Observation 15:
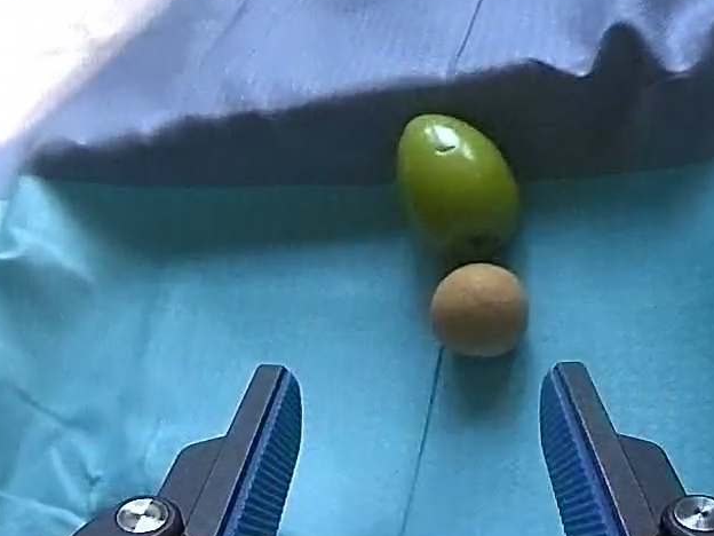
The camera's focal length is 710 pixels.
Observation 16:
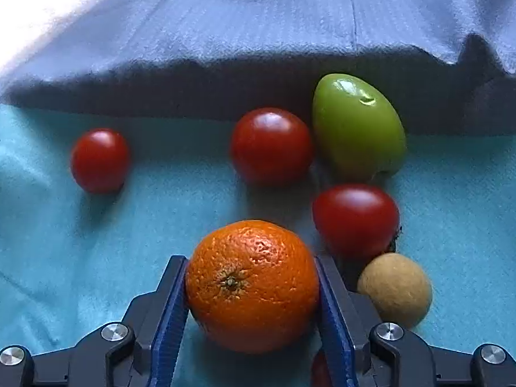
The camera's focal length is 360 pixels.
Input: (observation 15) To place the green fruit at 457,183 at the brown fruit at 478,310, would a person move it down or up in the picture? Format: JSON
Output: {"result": "down"}
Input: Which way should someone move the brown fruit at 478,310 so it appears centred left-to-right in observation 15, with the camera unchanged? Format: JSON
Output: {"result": "left"}
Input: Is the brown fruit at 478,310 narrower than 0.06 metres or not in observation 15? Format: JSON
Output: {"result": true}
